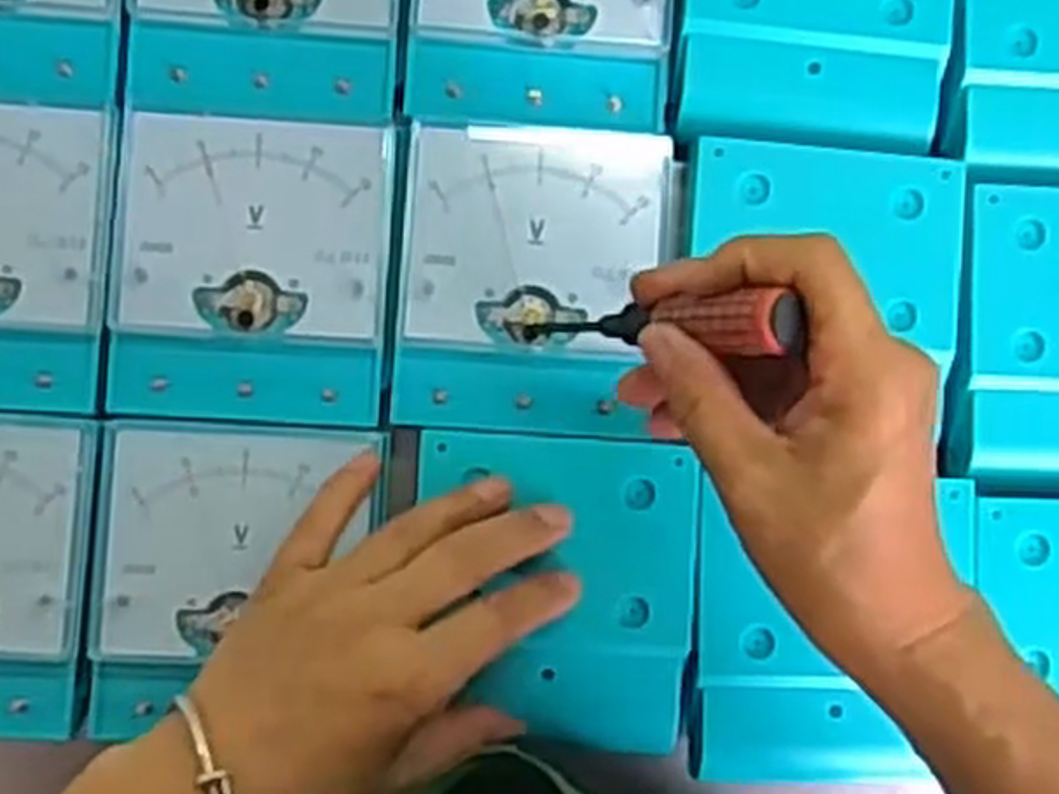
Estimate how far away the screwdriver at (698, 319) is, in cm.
42.4
